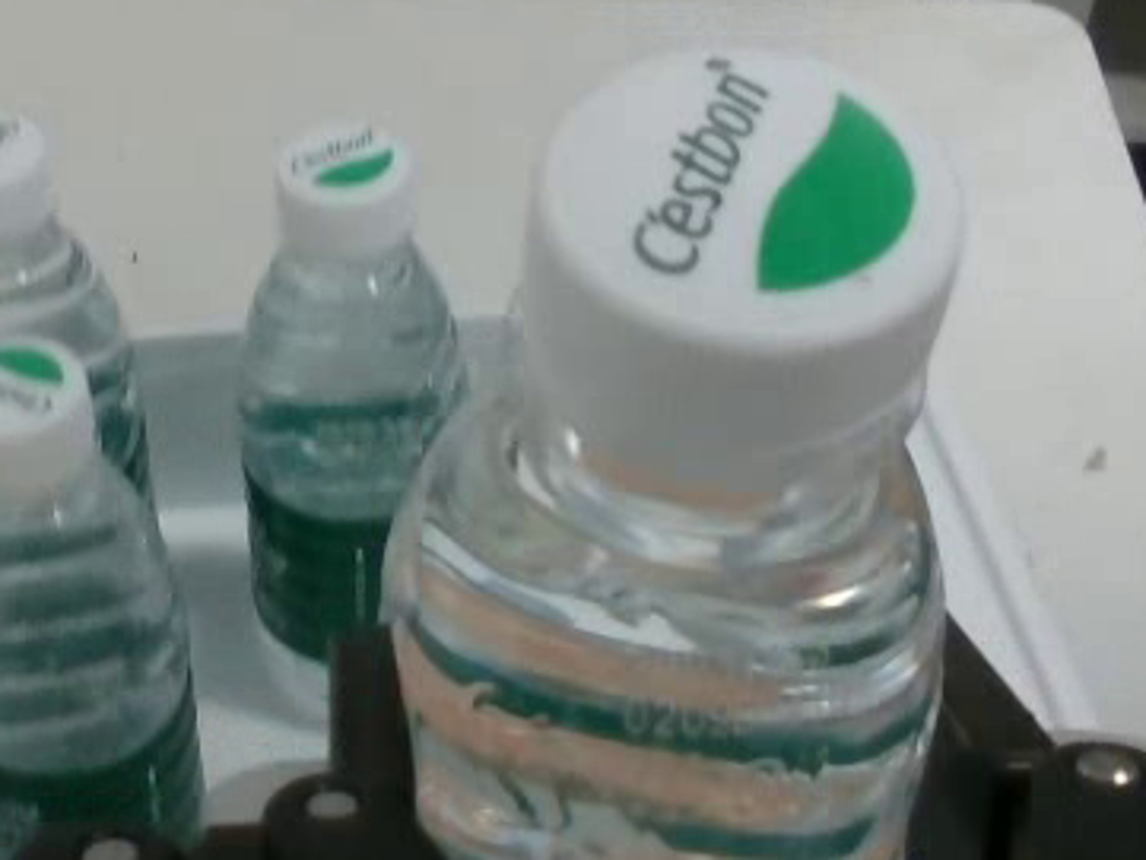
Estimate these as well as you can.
Would a 7 cm slot accommodate the cap at (344, 172) widthwise? (Y/N)
Y.
How far into the scene is the cap at (344, 172), counting from the camera?
About 44.1 cm.
